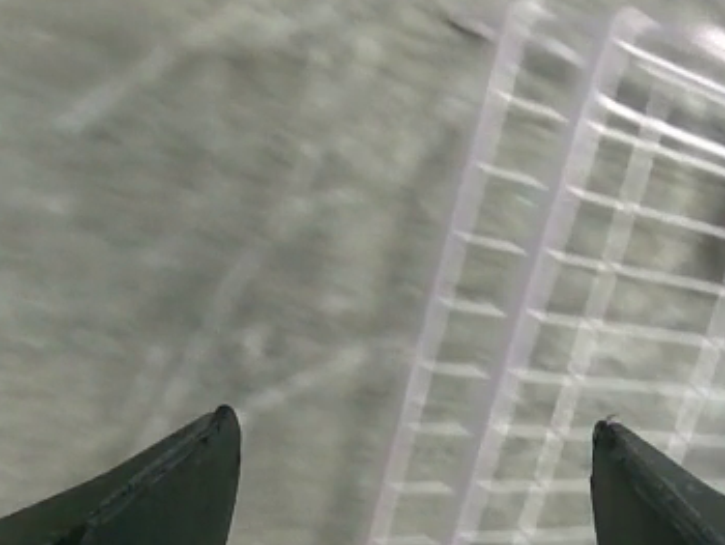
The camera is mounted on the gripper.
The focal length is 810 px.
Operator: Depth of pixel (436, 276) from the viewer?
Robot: 35.7 cm
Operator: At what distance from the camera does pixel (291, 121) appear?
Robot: 31.2 cm
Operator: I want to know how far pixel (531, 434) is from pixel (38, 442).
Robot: 23.1 cm
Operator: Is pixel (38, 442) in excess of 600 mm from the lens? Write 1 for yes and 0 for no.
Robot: 0
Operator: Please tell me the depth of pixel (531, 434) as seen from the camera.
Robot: 40.9 cm
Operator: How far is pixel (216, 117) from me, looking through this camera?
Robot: 30.0 cm
